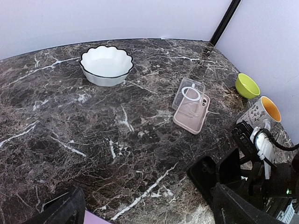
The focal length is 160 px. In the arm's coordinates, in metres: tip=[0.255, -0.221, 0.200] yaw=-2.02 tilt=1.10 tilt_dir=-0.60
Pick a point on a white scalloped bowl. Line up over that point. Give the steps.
White scalloped bowl: at (105, 64)
Spot straight below the gripper: (117, 210)
Gap right in the picture: about -0.070 m
Gap up in the picture: about 0.356 m
Picture right, in the arm's axes = (cos(yaw), sin(yaw)) = (cos(-2.02), sin(-2.02)) = (-0.434, -0.901)
Picture up, in the arm's axes = (-sin(yaw), cos(yaw)) = (0.901, -0.434)
Move = gap right * picture right + gap up * picture up = -0.070 * (-0.434, -0.901) + 0.356 * (0.901, -0.434) = (0.351, -0.091) m
Goal = tip + move = (0.255, -0.221) + (0.351, -0.091) = (0.606, -0.312) m
Distance to move = sqrt(0.351^2 + (-0.091)^2) = 0.363 m
Lined up to begin with (within 0.02 m)? 0.363 >= 0.02, so no
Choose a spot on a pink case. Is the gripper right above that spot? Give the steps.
Pink case: at (191, 114)
Spot straight below the gripper: (117, 210)
Gap right in the picture: about 0.166 m
Gap up in the picture: about 0.223 m
Picture right, in the arm's axes = (cos(yaw), sin(yaw)) = (cos(-2.02), sin(-2.02)) = (-0.434, -0.901)
Picture up, in the arm's axes = (-sin(yaw), cos(yaw)) = (0.901, -0.434)
Move = gap right * picture right + gap up * picture up = 0.166 * (-0.434, -0.901) + 0.223 * (0.901, -0.434) = (0.129, -0.246) m
Goal = tip + move = (0.255, -0.221) + (0.129, -0.246) = (0.384, -0.467) m
Distance to move = sqrt(0.129^2 + (-0.246)^2) = 0.278 m
Lined up (within 0.02 m)? 0.278 >= 0.02, so no
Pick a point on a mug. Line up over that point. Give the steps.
Mug: at (261, 112)
Spot straight below the gripper: (117, 210)
Gap right in the picture: about 0.324 m
Gap up in the picture: about 0.191 m
Picture right, in the arm's axes = (cos(yaw), sin(yaw)) = (cos(-2.02), sin(-2.02)) = (-0.434, -0.901)
Picture up, in the arm's axes = (-sin(yaw), cos(yaw)) = (0.901, -0.434)
Move = gap right * picture right + gap up * picture up = 0.324 * (-0.434, -0.901) + 0.191 * (0.901, -0.434) = (0.031, -0.375) m
Goal = tip + move = (0.255, -0.221) + (0.031, -0.375) = (0.286, -0.596) m
Distance to move = sqrt(0.031^2 + (-0.375)^2) = 0.376 m
Lined up to begin with (within 0.02 m)? 0.376 >= 0.02, so no
